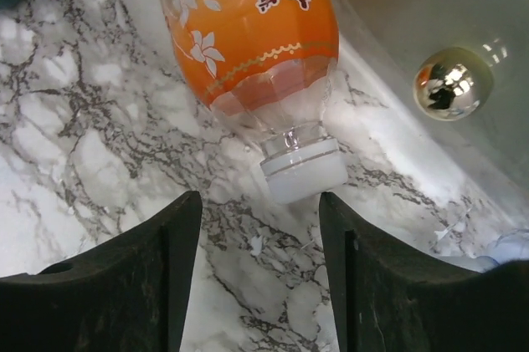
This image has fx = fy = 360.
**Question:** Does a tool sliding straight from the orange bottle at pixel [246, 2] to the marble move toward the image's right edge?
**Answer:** no

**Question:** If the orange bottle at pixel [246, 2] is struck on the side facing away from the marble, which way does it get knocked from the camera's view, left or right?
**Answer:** left

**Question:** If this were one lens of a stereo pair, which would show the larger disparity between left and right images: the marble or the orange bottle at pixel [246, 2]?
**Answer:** the orange bottle

